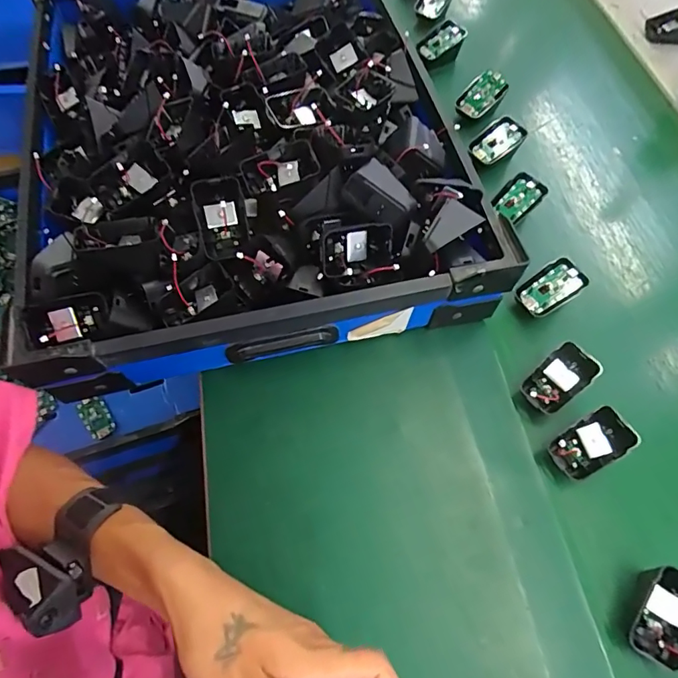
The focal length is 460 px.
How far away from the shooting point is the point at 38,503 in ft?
1.077

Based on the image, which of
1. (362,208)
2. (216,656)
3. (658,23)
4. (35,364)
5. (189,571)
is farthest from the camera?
(658,23)

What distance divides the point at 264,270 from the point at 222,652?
0.976ft

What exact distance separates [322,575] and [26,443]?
260 millimetres

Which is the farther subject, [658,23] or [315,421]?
[658,23]

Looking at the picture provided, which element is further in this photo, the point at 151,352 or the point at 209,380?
the point at 209,380

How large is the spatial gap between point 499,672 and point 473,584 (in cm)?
6.3

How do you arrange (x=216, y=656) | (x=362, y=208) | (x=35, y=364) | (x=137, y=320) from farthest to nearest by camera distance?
(x=362, y=208), (x=137, y=320), (x=35, y=364), (x=216, y=656)

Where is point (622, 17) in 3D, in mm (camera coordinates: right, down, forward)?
(466, -527, 796)

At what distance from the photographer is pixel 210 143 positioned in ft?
1.570

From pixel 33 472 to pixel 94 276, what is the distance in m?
0.169

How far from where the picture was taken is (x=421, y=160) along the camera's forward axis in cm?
47.9

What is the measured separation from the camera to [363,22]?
0.624 metres

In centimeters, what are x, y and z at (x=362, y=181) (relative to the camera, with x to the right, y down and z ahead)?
(2.1, -14.2, 43.0)

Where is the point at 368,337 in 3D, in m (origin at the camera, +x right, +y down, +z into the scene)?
(0.030, 0.000, 0.468)

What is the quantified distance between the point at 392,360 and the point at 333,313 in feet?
0.285

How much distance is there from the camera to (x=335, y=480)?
414 mm

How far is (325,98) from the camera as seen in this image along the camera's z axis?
502 millimetres

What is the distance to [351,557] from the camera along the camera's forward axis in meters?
0.396

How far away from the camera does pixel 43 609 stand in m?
0.267

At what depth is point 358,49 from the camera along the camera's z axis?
21.11 inches

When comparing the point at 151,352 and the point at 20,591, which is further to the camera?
the point at 151,352
